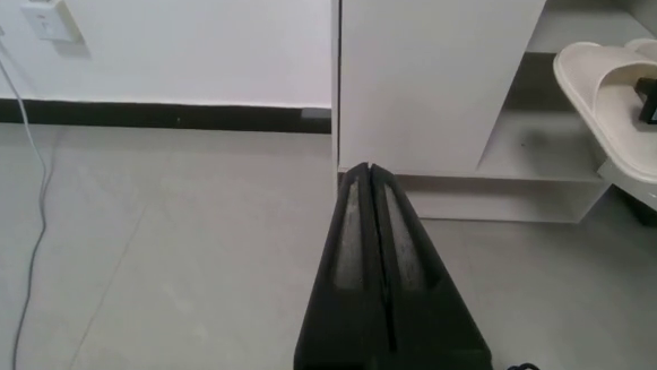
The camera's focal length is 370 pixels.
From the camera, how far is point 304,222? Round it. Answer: 28in.
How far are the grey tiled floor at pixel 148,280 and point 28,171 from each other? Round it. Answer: 16in.
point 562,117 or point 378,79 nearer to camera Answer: Point 378,79.
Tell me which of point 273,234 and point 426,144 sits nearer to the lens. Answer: Point 426,144.
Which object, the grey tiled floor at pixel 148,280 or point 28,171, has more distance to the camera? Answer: Point 28,171.
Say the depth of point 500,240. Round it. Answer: 27in.
